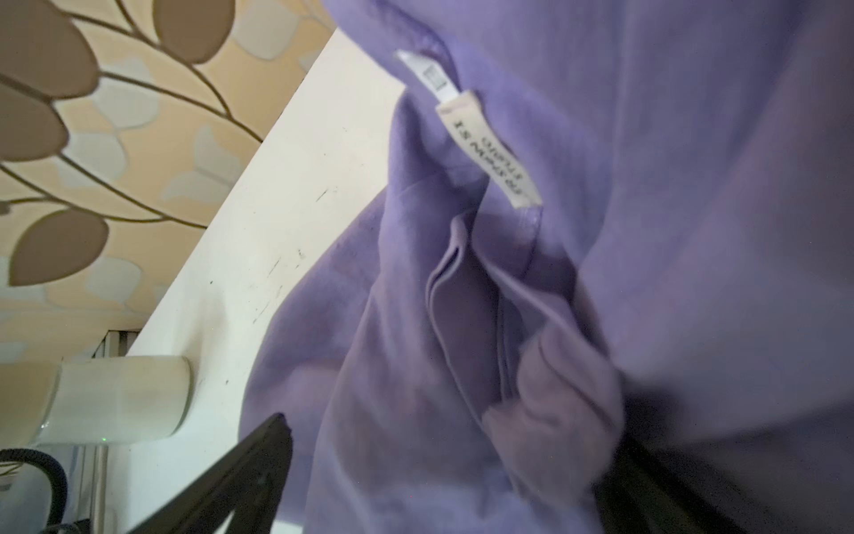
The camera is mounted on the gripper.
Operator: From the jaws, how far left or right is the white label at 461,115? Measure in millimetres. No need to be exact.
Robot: 8 mm right
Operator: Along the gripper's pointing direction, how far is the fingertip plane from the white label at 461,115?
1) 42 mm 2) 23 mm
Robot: 2)
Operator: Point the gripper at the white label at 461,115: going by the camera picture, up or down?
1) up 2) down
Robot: 1)
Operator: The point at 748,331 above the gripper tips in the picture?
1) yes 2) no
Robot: 1)
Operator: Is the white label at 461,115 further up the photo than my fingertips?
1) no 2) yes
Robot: 2)
